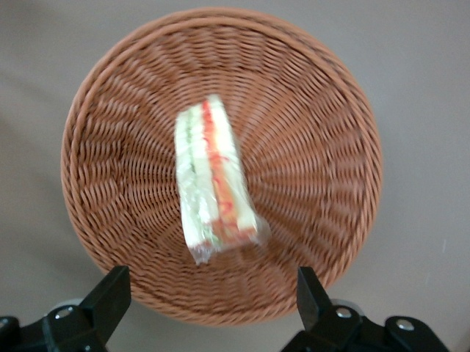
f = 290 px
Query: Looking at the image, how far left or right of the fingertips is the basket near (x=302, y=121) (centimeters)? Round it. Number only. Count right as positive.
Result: +8
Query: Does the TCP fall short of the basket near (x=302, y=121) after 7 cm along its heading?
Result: Yes.
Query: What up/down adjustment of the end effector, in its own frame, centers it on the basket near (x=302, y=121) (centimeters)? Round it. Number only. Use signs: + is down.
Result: -9
